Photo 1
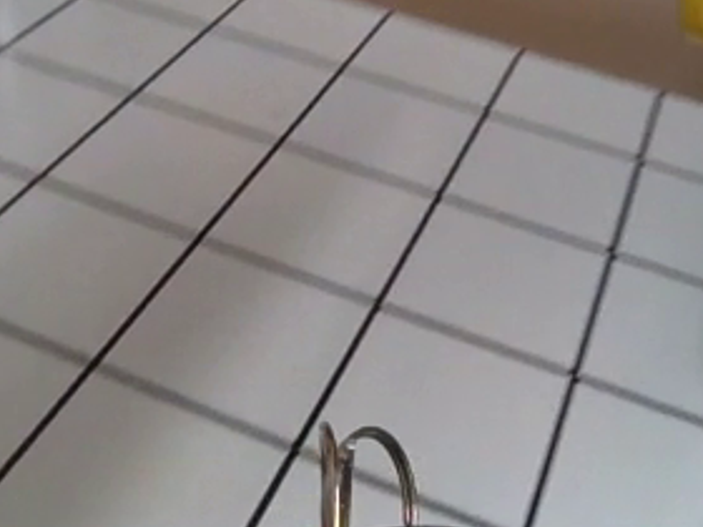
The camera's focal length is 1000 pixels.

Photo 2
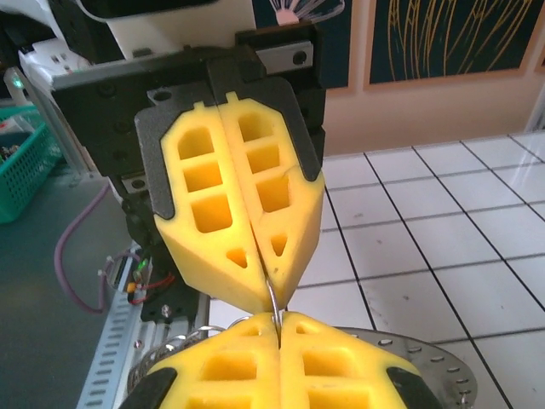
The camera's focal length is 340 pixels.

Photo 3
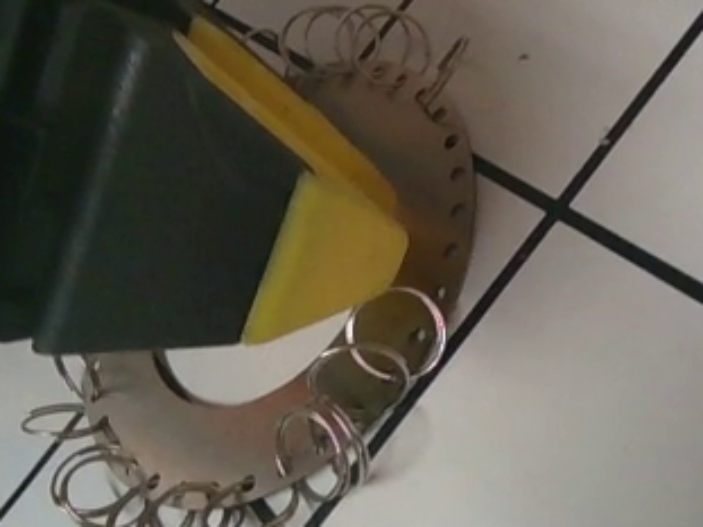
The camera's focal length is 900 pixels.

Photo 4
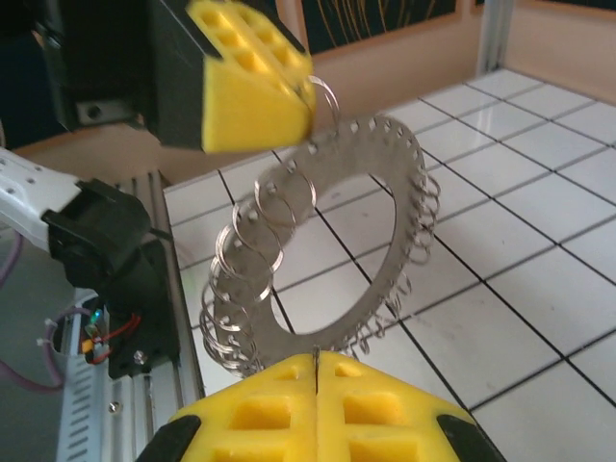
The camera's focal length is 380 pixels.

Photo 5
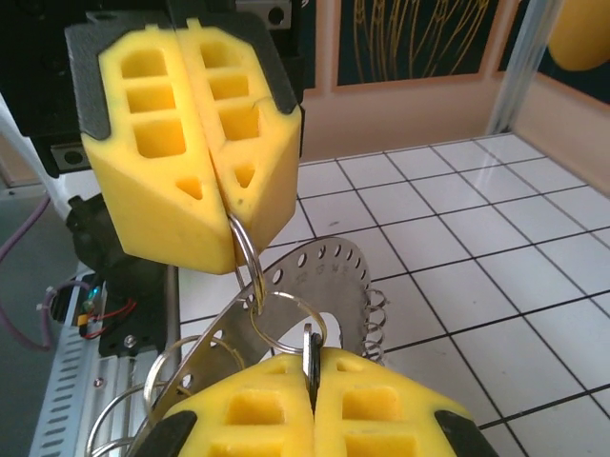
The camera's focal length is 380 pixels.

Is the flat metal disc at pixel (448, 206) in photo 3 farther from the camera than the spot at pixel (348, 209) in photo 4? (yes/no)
no
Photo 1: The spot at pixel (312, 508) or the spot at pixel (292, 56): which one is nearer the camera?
spot at pixel (312, 508)
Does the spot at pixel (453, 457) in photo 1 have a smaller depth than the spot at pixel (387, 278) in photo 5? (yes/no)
yes
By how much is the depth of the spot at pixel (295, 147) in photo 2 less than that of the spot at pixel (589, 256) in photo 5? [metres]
0.422
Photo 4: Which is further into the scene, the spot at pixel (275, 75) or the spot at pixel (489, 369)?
spot at pixel (489, 369)
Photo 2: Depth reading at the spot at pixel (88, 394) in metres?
0.364
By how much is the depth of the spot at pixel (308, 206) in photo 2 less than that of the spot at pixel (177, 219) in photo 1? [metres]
0.429
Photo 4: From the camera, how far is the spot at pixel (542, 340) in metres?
0.337
